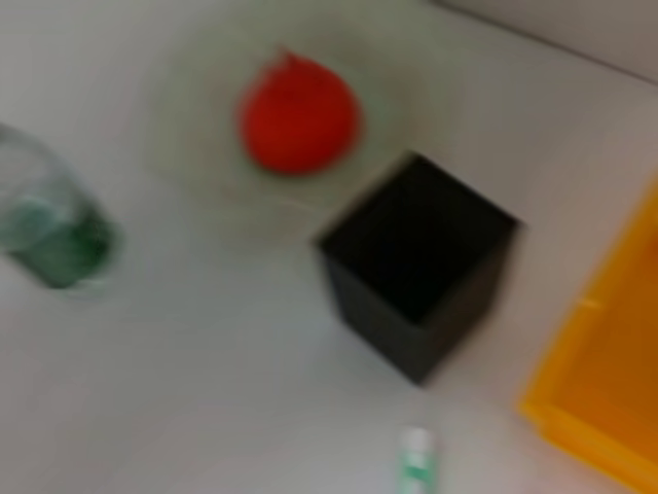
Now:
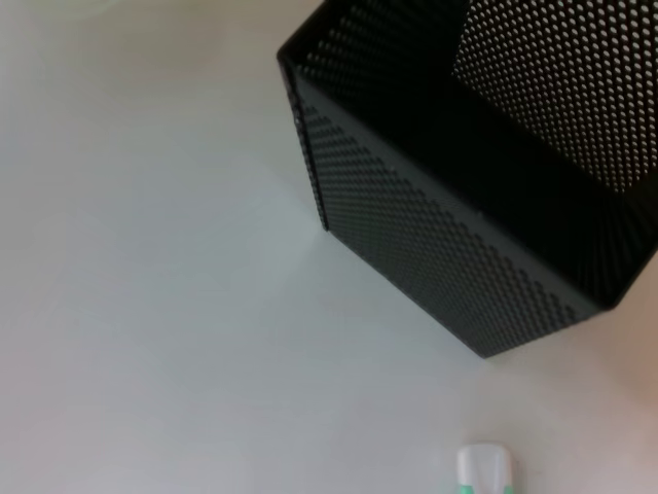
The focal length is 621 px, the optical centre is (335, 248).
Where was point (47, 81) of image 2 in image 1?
[221, 259]
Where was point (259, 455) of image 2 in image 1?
[322, 454]
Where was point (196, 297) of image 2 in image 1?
[292, 370]
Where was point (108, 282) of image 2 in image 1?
[247, 362]
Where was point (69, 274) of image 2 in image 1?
[228, 357]
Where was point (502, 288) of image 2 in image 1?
[420, 346]
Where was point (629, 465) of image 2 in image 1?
[523, 466]
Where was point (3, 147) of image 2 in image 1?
[197, 292]
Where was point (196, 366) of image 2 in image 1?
[291, 406]
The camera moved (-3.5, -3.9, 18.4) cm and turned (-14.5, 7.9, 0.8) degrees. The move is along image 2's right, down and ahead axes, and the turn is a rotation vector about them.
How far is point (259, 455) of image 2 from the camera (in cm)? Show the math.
In image 1: (322, 454)
Lens distortion: small
With the camera's turn undone = (322, 454) rotated by (14.5, -7.9, -0.8) degrees = (240, 292)
Disparity in y = 292 - 455 = -163 px
Pixels from centre = 292 - 248 = 44 px
Depth = (focal length * move down - pixels from centre * move ahead) / disparity = (621 * (-3.9) - 44 * 18.4) / (-163) = (-2421.9 - 809.6) / (-163) = -3231.5 / (-163) = 19.8 cm
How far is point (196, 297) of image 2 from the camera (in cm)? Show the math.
In image 1: (292, 370)
Lens distortion: small
With the camera's turn undone = (292, 370) rotated by (14.5, -7.9, -0.8) degrees = (206, 213)
Disparity in y = 213 - 297 = -84 px
Pixels from centre = 213 - 248 = -35 px
Depth = (focal length * move down - pixels from centre * move ahead) / disparity = (621 * (-3.9) - (-35) * 18.4) / (-84) = (-2421.9 - (-644)) / (-84) = -1777.9 / (-84) = 21.2 cm
